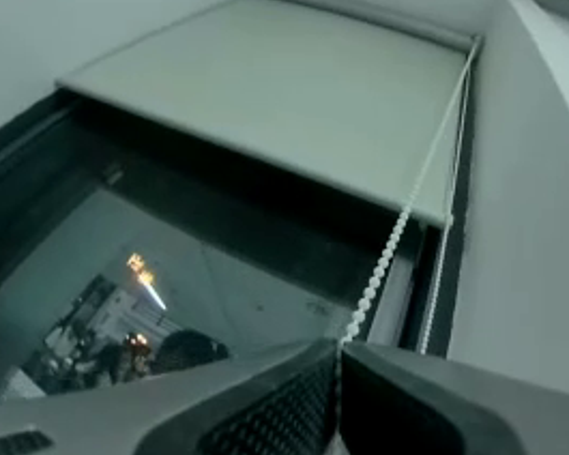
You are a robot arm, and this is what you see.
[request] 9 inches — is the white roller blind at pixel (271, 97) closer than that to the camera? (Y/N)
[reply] N
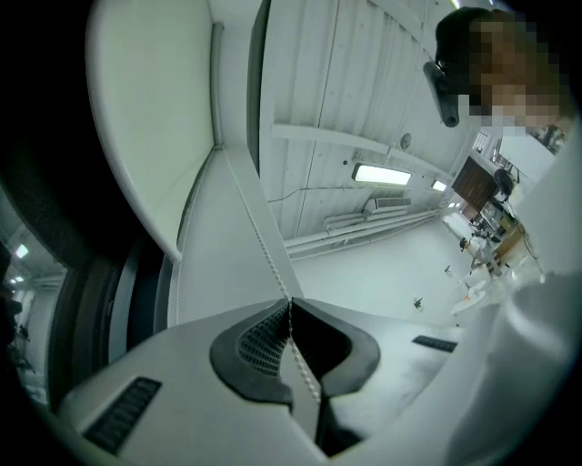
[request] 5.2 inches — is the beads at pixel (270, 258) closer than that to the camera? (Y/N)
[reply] N
